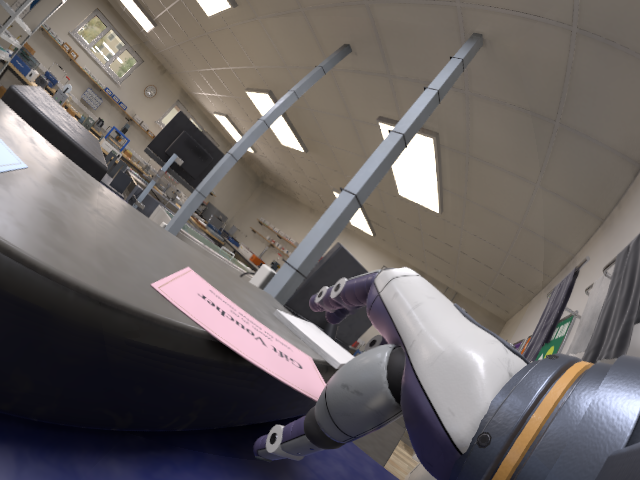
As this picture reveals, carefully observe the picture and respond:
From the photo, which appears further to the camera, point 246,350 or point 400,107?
point 400,107

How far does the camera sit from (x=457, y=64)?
1020 millimetres

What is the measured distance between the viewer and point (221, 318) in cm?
26.3

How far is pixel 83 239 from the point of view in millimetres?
159

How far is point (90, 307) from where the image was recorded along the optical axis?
0.405 ft

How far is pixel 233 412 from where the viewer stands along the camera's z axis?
27.8 centimetres

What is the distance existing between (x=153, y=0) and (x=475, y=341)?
15.903 ft

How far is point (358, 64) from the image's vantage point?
195.9 centimetres

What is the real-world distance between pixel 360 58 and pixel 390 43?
0.36 meters

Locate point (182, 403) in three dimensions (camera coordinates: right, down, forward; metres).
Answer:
(-0.124, 0.148, 0.207)

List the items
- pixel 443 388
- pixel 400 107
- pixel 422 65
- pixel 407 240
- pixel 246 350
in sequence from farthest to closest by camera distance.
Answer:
pixel 407 240 → pixel 400 107 → pixel 422 65 → pixel 246 350 → pixel 443 388

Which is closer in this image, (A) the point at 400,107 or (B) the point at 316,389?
(B) the point at 316,389

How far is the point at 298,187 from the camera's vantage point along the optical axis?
6.38 metres

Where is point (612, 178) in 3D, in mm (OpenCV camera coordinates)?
(1809, -380, 1063)

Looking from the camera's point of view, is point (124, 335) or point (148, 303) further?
point (148, 303)

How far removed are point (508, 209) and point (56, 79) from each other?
292.25 inches

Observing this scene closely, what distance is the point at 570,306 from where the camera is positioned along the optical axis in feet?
4.61

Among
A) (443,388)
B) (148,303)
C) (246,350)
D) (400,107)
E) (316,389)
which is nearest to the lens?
(443,388)

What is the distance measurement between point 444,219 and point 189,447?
3.39 meters

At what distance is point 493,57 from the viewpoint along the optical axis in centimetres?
115.7

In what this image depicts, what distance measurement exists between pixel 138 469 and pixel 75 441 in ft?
0.19

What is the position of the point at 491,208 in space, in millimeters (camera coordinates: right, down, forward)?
(1611, -296, 2335)

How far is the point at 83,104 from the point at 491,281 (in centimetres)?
799.5
